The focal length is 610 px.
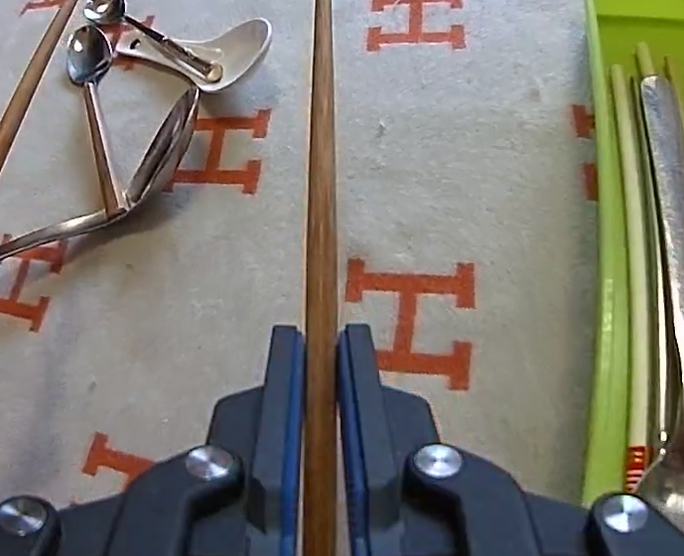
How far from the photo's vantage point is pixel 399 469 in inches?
3.32

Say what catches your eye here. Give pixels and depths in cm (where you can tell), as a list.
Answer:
- spoon (679,256): 17.9 cm
- green utensil tray (600,197)

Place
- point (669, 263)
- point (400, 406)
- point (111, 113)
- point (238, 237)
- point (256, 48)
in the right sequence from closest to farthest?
point (400, 406)
point (669, 263)
point (238, 237)
point (256, 48)
point (111, 113)

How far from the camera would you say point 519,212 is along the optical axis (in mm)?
210

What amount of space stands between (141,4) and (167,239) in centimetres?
17.5

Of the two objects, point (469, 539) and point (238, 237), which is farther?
point (238, 237)

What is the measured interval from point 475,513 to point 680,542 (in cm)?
2.8

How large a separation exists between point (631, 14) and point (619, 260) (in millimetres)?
122

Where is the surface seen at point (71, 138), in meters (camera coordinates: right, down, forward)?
(-0.138, -0.068, 0.283)

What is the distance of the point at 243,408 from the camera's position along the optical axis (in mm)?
99

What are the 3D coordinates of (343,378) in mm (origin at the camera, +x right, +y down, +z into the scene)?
(0, 18, 107)

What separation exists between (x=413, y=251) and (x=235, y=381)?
0.08 m

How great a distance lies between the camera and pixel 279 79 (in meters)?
0.27

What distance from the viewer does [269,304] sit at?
0.22 meters

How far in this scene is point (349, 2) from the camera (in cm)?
27.9

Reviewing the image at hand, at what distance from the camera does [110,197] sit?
248 mm

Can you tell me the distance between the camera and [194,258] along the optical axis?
0.765 feet

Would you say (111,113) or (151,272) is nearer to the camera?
(151,272)
